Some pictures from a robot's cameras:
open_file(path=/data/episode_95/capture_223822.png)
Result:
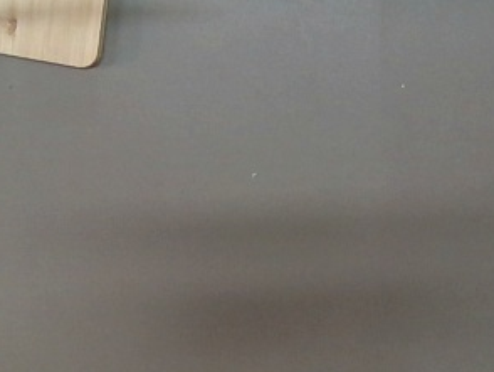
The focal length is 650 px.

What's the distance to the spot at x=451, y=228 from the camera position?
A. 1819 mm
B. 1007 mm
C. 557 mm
C.

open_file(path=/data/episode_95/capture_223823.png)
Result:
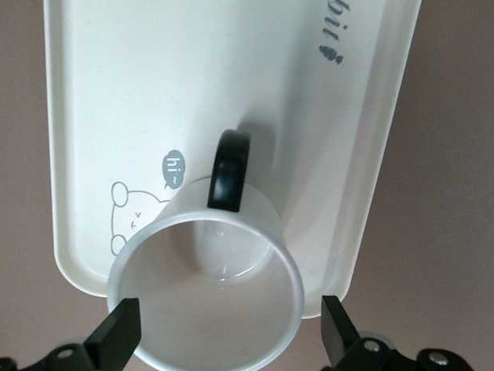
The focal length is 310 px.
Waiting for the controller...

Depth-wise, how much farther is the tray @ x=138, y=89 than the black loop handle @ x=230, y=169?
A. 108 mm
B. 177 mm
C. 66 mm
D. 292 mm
C.

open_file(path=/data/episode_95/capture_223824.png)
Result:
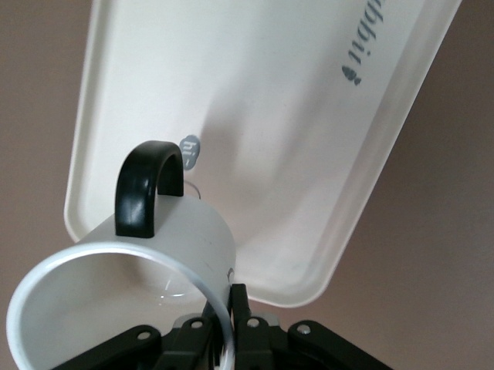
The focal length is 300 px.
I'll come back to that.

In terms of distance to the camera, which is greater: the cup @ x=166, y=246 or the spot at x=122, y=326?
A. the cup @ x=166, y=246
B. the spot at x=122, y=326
B.

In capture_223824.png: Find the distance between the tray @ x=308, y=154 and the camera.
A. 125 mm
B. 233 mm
B.

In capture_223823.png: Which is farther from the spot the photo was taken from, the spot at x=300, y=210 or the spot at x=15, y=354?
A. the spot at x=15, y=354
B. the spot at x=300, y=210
A.

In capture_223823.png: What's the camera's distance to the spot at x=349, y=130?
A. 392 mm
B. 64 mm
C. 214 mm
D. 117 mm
C.

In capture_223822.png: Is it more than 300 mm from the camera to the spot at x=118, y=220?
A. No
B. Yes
B.

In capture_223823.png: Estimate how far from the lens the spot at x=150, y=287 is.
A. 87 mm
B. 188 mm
B.

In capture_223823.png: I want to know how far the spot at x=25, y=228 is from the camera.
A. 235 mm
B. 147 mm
A.

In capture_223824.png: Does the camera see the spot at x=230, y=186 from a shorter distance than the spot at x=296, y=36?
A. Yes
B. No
B.

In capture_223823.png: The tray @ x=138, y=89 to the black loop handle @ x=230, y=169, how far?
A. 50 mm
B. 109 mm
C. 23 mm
B.

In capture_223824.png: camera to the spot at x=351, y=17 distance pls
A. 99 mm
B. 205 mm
B.

